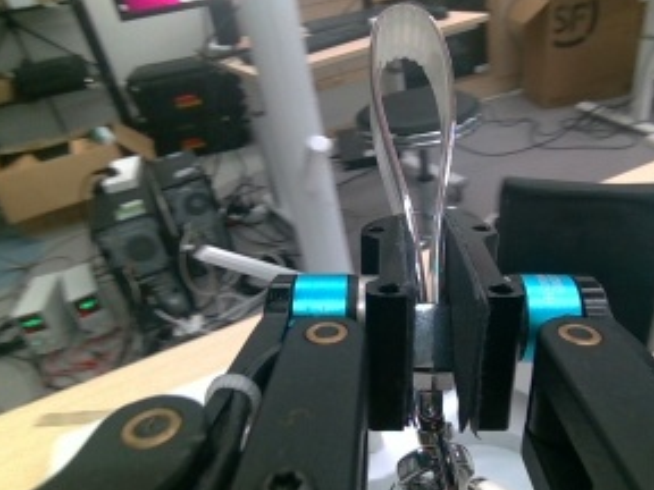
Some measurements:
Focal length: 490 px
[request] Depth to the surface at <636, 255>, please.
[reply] 25 cm
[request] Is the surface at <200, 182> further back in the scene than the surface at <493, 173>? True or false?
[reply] false
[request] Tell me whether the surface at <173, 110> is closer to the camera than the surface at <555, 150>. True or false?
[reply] false
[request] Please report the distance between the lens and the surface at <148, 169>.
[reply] 171 cm
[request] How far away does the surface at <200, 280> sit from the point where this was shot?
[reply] 164 cm
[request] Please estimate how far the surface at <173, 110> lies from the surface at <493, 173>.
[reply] 169 cm
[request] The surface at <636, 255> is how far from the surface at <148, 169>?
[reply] 166 cm
